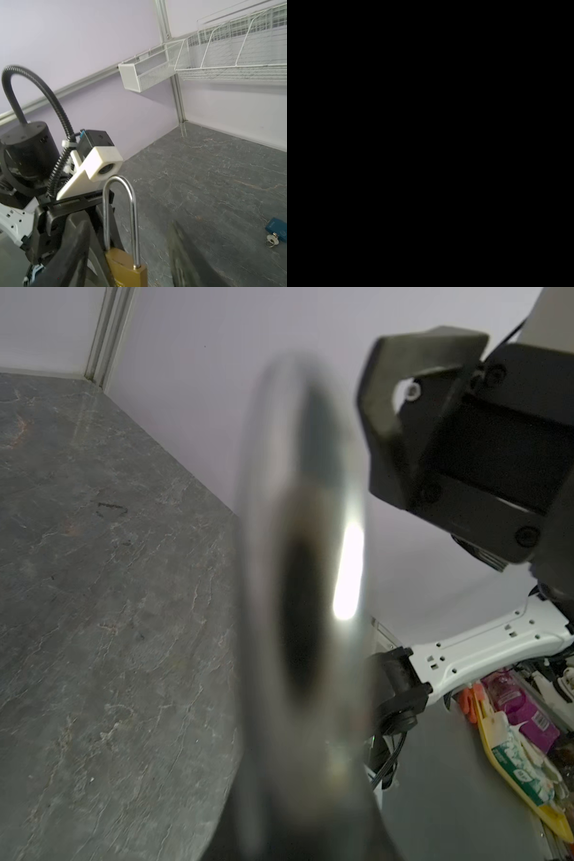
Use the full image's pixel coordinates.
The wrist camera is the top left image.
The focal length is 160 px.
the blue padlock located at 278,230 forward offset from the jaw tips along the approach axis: 16 cm.
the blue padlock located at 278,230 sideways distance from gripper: 33 cm to the right.
